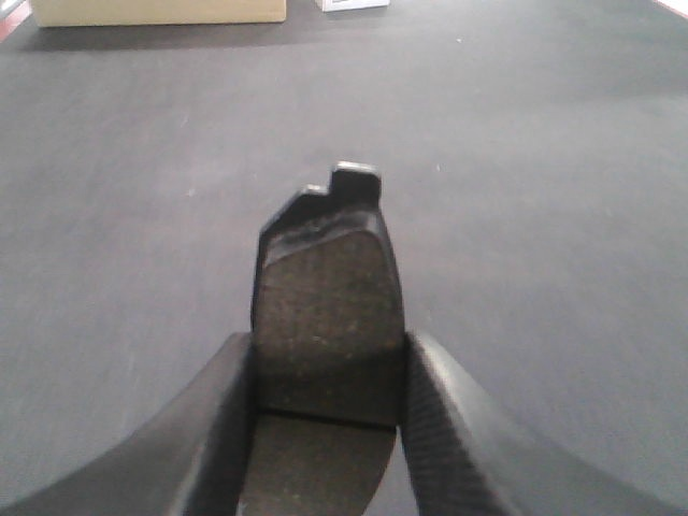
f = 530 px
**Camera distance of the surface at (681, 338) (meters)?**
It's roughly 0.410m from the lens.

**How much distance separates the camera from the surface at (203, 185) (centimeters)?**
Close to 58.1cm.

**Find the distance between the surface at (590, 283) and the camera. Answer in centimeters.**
Somewhere near 45.8cm.

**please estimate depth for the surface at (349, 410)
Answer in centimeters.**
Roughly 12.2cm from the viewpoint.

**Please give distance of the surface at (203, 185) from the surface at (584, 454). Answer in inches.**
Best guess: 17.0in.

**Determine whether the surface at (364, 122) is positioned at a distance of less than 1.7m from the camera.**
yep

